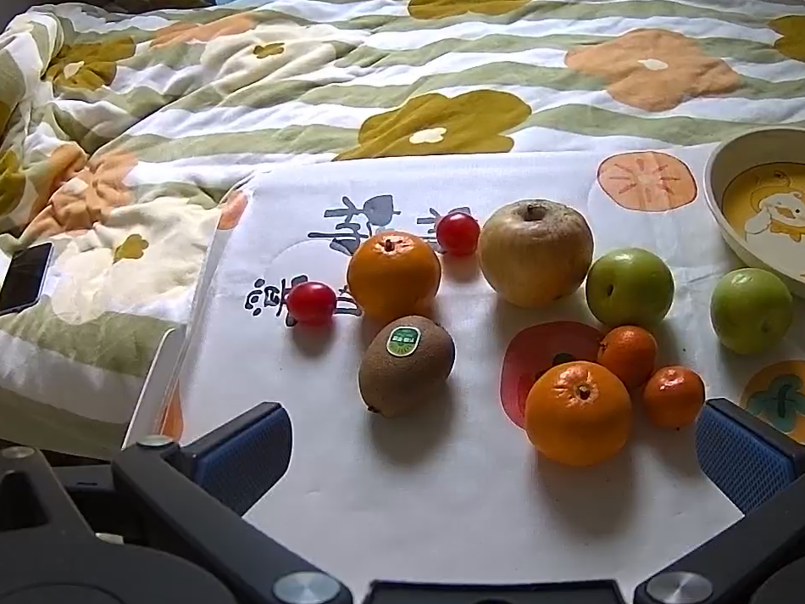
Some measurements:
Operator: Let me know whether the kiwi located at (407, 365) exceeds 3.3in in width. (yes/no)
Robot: No.
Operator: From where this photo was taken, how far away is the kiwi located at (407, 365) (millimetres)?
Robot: 347
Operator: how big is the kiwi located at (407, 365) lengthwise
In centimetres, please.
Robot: 6.2
